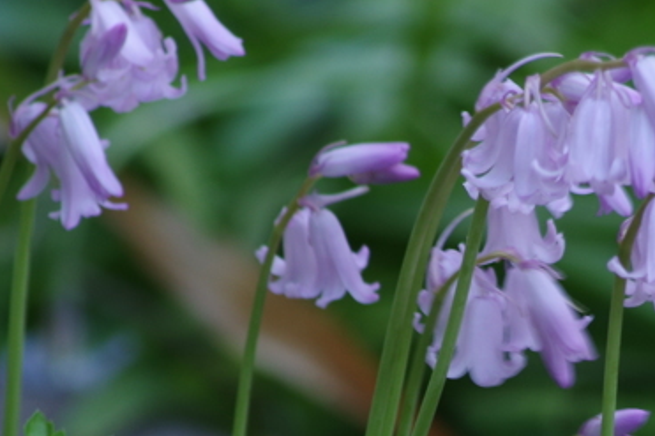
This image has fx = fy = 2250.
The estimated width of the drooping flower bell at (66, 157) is 1.4 cm.
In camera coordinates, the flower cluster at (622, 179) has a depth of 28.2 cm.
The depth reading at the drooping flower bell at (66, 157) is 31.0 cm.
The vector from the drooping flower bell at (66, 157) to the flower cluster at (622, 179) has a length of 8.2 cm.
